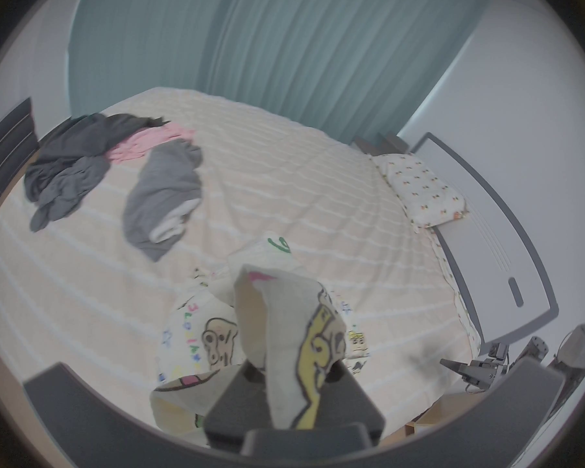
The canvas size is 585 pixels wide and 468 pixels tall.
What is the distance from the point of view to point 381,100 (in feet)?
3.61

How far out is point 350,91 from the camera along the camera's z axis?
41.32 inches

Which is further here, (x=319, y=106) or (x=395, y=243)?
(x=319, y=106)

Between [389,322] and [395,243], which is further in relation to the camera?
[395,243]

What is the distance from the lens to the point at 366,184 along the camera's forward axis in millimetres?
788

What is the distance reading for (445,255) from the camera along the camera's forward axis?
78.0 centimetres

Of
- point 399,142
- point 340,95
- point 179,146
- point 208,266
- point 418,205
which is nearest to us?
point 208,266

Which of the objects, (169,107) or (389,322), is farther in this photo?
(169,107)

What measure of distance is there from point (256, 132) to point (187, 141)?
1.167 feet

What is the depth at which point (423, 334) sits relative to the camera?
37.5 centimetres

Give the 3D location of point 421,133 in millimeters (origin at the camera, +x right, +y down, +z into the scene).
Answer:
(1101, -852, 1076)

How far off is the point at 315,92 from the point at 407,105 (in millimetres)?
874

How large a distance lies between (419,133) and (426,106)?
0.32 meters

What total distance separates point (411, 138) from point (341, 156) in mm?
906

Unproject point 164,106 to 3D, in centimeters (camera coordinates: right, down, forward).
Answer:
(-61.9, -61.5, 55.7)

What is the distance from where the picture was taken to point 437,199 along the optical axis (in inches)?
29.78

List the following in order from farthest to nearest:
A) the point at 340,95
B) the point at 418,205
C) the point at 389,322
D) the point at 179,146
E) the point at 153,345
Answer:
1. the point at 340,95
2. the point at 418,205
3. the point at 389,322
4. the point at 179,146
5. the point at 153,345

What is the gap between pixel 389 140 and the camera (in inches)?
50.32

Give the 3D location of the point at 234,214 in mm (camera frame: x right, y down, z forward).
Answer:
(-130, -45, 366)

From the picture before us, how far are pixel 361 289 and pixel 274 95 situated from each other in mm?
1417

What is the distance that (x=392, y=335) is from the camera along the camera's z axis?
0.34 metres

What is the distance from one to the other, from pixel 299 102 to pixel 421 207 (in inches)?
45.91

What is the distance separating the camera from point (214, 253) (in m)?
0.30
